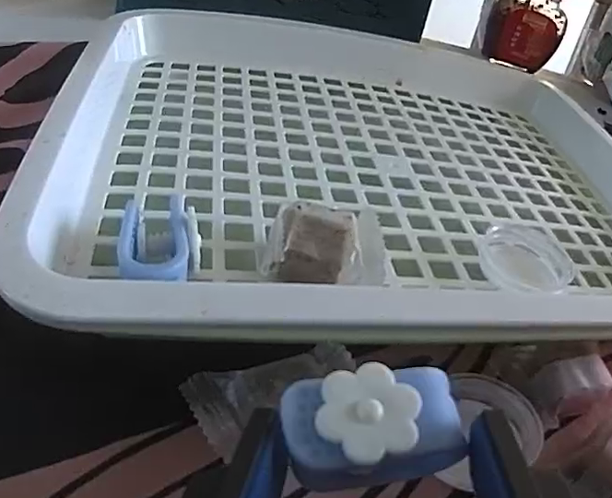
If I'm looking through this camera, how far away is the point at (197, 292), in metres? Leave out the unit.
0.150
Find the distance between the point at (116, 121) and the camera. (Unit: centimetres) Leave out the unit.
26.0
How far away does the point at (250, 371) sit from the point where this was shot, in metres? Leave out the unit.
0.160
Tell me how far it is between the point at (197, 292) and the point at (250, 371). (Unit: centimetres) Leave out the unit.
2.8
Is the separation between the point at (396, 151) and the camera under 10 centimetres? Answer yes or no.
no
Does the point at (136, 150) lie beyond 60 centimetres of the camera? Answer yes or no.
no
